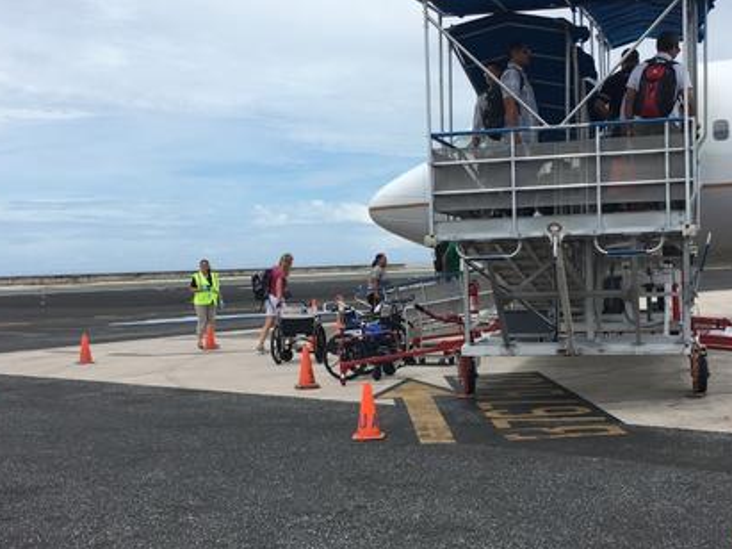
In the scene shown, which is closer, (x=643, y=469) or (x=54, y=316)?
(x=643, y=469)

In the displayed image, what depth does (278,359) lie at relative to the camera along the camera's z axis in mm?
14524

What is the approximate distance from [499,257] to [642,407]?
89.8 inches

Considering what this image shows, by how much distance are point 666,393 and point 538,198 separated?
2.96m

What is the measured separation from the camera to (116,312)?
3392 cm

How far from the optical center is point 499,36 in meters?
11.0

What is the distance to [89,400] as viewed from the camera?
11.1 meters

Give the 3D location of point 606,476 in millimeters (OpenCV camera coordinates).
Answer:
(1808, 1519, 6145)

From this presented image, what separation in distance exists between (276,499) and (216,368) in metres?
8.43

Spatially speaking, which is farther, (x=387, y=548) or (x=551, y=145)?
(x=551, y=145)

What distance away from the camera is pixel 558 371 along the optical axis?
12.4 metres

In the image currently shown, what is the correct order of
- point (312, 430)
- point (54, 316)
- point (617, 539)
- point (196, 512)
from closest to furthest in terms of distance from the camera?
point (617, 539), point (196, 512), point (312, 430), point (54, 316)

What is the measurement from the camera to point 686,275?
351 inches

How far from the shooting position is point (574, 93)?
12.0 meters

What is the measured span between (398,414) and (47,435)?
3644mm

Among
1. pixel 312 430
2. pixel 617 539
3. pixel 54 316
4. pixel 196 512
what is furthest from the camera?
pixel 54 316

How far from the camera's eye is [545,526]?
507cm

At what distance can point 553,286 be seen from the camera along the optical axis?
383 inches

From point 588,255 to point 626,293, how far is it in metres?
0.62

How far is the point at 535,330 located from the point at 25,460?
5.77m

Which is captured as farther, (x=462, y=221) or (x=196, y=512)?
(x=462, y=221)

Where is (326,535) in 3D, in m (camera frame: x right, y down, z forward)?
(-0.24, 1.61, 5.14)

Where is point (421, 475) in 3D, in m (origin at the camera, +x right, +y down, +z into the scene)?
(0.43, 1.57, 6.47)
